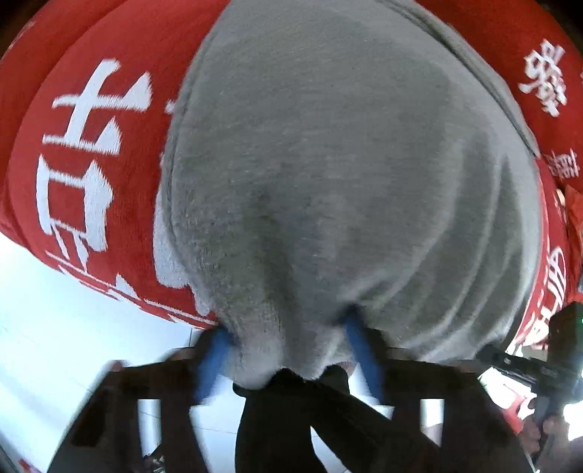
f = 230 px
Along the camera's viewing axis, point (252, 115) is 93mm out.
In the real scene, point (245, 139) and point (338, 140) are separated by 41mm, point to point.
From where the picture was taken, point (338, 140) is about 96mm away.
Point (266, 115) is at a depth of 93mm.
